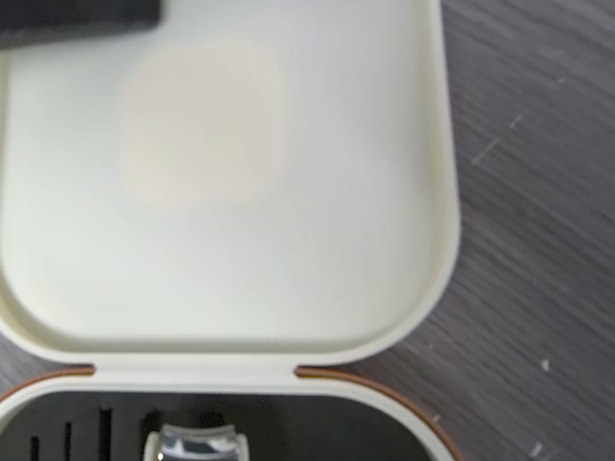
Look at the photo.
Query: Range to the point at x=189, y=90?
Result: About 116 mm
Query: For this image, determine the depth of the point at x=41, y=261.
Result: About 108 mm
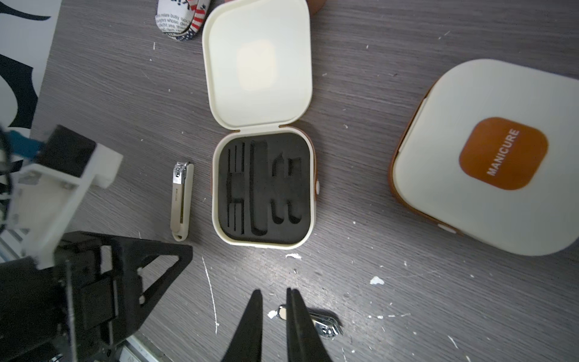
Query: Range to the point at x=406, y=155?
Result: About 152 mm
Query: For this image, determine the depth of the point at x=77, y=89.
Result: About 332 mm
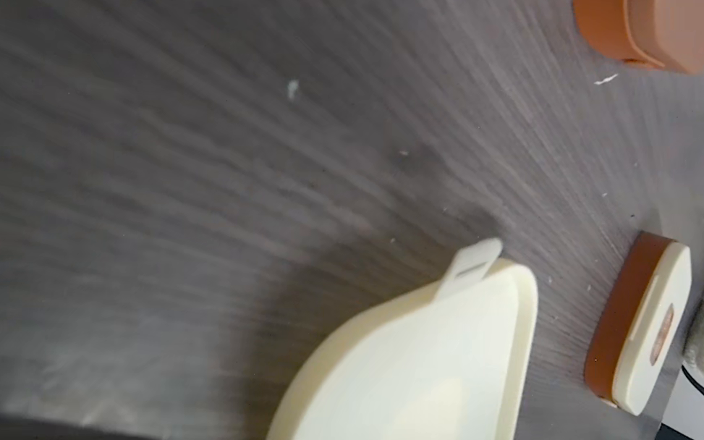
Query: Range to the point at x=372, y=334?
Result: About 118 mm
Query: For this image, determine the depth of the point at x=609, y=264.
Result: About 272 mm
